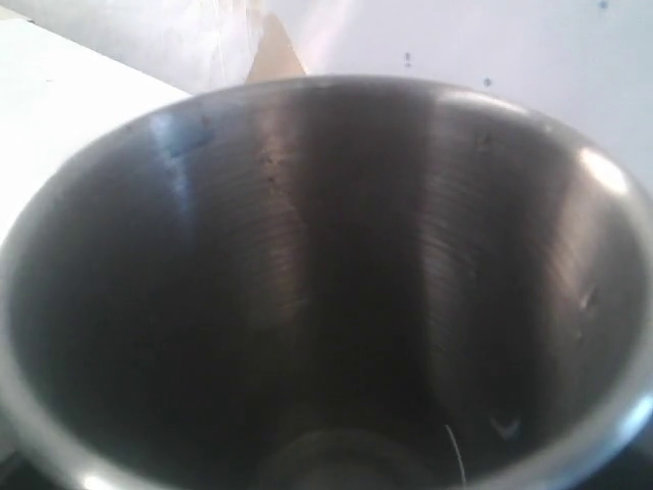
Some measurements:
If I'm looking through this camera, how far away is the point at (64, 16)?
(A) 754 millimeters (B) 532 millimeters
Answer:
(A) 754 millimeters
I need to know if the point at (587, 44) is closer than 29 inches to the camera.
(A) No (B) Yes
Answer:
(B) Yes
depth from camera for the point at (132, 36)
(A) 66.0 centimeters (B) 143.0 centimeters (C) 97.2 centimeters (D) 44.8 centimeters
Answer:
(A) 66.0 centimeters
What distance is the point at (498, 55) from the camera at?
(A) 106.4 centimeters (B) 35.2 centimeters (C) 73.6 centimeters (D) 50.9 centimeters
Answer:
(B) 35.2 centimeters
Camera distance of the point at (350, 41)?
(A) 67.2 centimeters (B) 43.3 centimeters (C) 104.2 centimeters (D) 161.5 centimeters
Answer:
(B) 43.3 centimeters
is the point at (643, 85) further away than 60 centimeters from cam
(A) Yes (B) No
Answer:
(B) No
